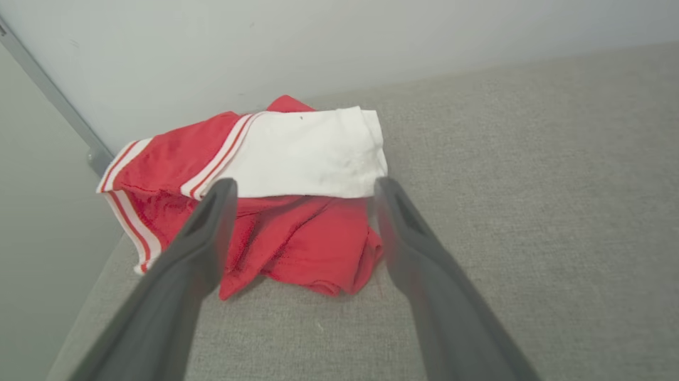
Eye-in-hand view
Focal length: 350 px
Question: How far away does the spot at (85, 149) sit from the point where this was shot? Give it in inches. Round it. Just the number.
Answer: 25

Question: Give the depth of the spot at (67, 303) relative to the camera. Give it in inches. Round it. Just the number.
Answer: 23

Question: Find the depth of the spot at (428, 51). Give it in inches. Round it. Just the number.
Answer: 20

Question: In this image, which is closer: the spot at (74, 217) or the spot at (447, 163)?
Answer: spot at (447, 163)

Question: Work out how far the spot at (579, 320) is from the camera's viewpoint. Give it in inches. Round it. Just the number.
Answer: 7

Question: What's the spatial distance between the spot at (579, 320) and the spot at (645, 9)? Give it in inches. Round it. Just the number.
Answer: 19

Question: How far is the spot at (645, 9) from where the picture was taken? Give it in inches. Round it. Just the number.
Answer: 17

